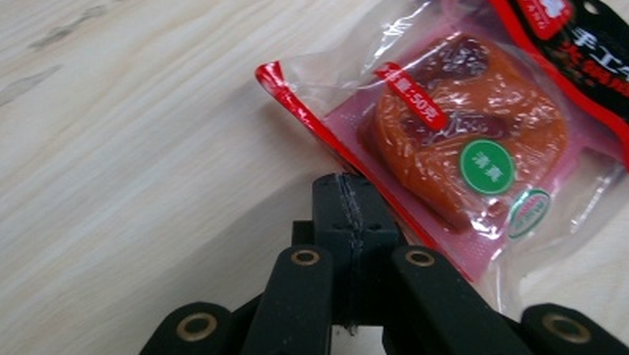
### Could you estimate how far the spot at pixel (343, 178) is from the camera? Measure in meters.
0.101

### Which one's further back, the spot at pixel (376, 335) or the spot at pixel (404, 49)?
spot at pixel (404, 49)

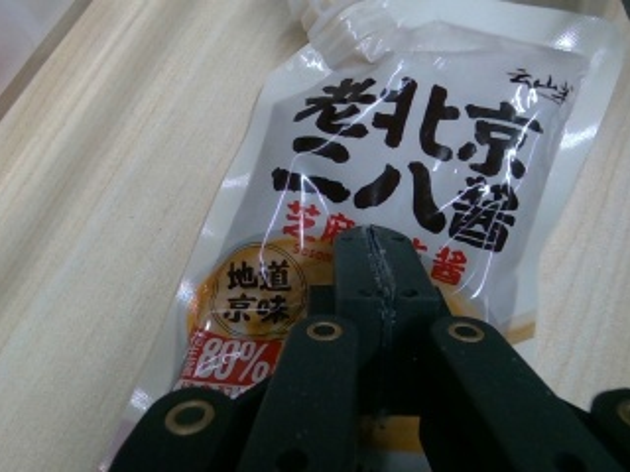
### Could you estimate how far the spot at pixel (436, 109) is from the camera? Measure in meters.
0.102

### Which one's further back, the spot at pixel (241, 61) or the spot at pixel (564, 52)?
spot at pixel (241, 61)

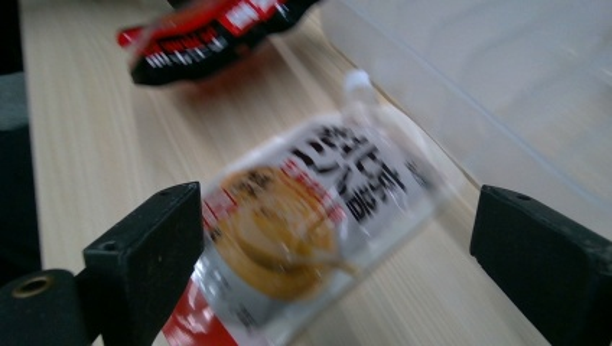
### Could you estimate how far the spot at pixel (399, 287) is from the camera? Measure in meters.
0.147

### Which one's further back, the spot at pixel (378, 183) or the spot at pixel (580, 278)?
spot at pixel (378, 183)

